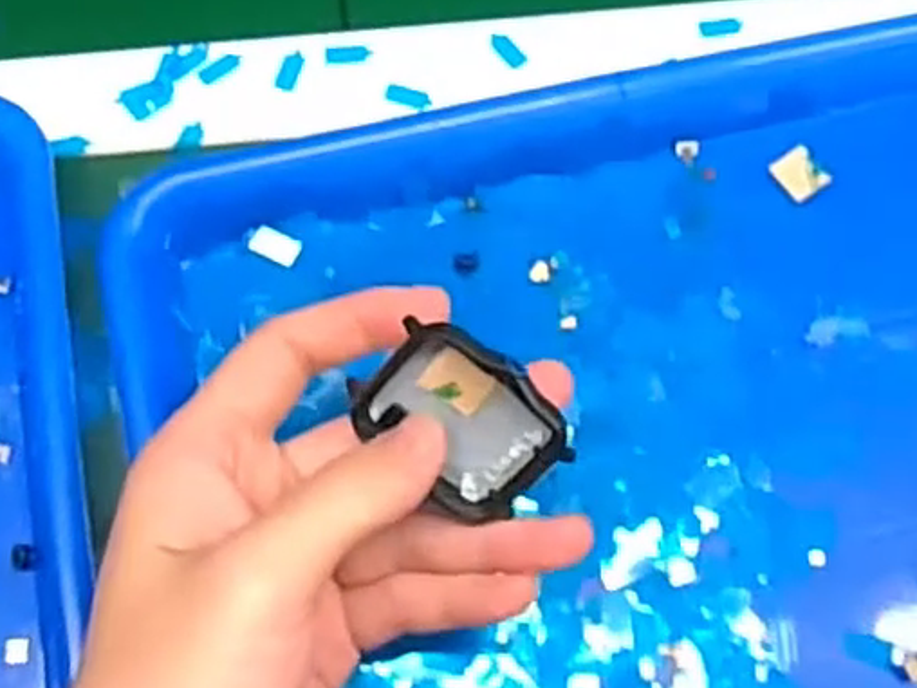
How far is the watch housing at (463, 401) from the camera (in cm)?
26.4
